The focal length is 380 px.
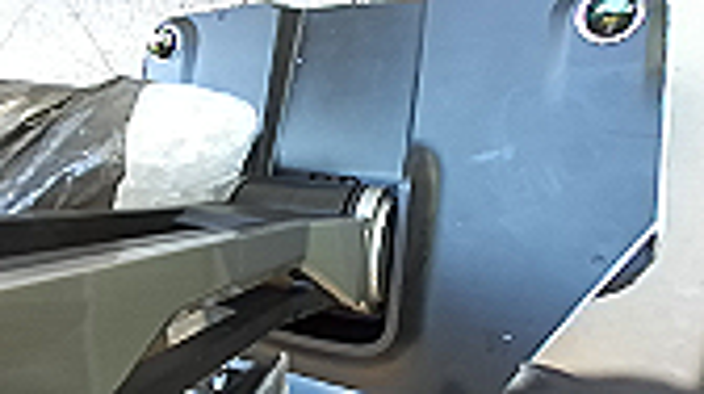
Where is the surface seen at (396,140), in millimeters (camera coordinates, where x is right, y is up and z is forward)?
(52, 65, 431)

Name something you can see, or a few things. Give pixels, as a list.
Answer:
- trash bag [56, 144]

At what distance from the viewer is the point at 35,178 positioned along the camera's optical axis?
25.9 centimetres

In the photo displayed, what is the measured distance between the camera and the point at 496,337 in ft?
1.155

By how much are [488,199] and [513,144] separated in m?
0.060

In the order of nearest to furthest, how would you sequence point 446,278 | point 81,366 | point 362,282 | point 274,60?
point 81,366 < point 362,282 < point 446,278 < point 274,60

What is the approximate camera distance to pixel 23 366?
9.8 centimetres

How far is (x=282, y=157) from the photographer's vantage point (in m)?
0.489

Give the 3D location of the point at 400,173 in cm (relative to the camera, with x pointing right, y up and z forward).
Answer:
(5.5, 2.5, 41.6)

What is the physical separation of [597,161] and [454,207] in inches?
5.27

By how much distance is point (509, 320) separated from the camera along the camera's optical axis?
0.351 metres

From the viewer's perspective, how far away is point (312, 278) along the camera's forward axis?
275 millimetres

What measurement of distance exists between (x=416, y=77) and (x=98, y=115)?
0.309 meters

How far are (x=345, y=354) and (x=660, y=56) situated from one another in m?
0.399

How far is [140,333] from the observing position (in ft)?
0.424

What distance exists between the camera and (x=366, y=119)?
0.458 meters

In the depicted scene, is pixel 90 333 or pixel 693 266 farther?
pixel 693 266

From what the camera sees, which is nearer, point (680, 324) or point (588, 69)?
point (588, 69)
